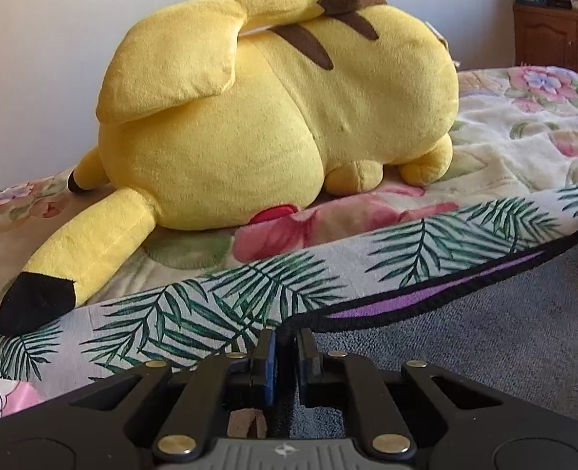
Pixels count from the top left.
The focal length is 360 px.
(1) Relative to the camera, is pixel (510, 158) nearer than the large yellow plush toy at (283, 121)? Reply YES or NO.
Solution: NO
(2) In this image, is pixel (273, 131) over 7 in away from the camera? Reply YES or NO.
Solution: YES
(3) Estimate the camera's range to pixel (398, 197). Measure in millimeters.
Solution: Somewhere near 331 mm.
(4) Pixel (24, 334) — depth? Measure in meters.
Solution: 0.203 m from the camera.
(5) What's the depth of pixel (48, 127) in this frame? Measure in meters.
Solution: Its depth is about 1.115 m.
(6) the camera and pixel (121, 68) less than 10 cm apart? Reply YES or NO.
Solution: NO
